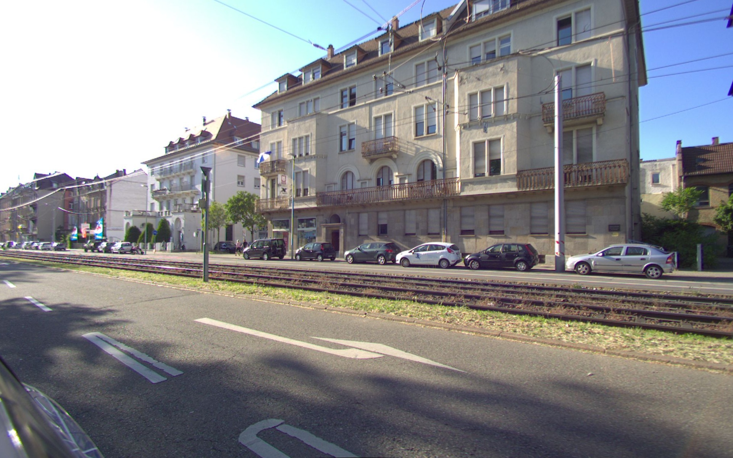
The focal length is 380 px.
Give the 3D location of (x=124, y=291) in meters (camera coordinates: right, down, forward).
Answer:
(-6.50, 1.71, 10.46)

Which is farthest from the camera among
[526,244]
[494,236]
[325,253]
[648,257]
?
[325,253]

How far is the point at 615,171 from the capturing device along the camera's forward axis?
20.2 meters

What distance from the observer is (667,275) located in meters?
16.7

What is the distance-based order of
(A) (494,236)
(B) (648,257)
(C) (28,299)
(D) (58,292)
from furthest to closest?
(A) (494,236), (B) (648,257), (D) (58,292), (C) (28,299)

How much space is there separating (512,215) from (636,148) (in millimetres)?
9318

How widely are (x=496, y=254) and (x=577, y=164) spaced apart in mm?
7304

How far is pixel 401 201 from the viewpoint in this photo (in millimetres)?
28788

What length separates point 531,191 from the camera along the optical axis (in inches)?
917

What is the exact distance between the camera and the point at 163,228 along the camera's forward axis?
57.3 meters

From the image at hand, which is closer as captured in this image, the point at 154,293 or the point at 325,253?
the point at 154,293

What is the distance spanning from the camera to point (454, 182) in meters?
26.0

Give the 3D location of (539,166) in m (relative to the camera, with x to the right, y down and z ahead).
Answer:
(10.83, -3.63, 23.11)

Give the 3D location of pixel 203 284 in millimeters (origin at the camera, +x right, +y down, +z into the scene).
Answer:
(-4452, 1581, 10799)

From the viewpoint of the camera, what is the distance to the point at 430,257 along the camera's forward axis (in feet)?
72.8

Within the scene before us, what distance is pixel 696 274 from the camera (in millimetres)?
16736

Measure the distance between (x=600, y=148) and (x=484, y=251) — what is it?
8646 millimetres

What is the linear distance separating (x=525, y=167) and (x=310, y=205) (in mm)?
18465

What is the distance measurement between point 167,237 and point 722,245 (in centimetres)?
6046

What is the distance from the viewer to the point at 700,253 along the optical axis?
2004 centimetres

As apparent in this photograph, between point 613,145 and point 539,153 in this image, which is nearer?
point 613,145

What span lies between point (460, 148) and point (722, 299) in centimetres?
1804

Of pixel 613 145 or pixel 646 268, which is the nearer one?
pixel 646 268
